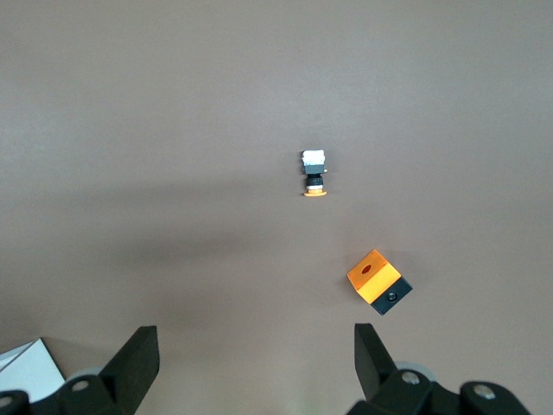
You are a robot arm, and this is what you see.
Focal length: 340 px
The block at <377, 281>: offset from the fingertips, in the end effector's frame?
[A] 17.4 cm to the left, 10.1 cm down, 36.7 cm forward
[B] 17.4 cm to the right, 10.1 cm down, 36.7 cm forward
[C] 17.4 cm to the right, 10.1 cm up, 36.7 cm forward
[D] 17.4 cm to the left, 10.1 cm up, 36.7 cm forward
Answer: B
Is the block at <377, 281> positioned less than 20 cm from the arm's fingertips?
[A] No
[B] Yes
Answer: A
